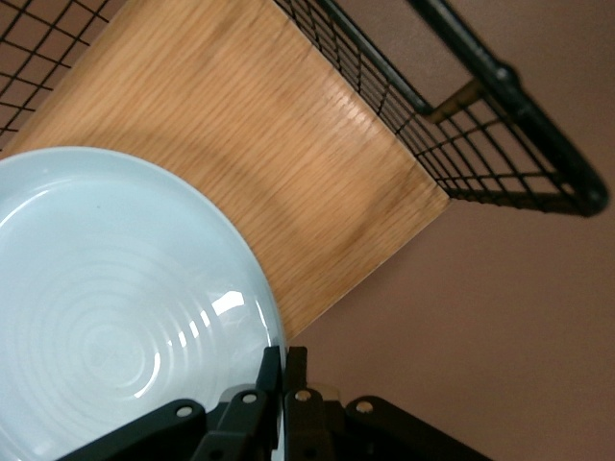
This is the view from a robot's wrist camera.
Prompt: How far into the scene is the spot at 240,432, counting from the camera? No need to be exact.
Response: The depth is 94 mm.

Prompt: Let me know the depth of the spot at 64,314. No need to be exact.
Response: 169 mm, roughly.

Prompt: Hey, which is nearer the camera, the spot at 584,17 or the spot at 286,58?
Response: The spot at 286,58 sits closer.

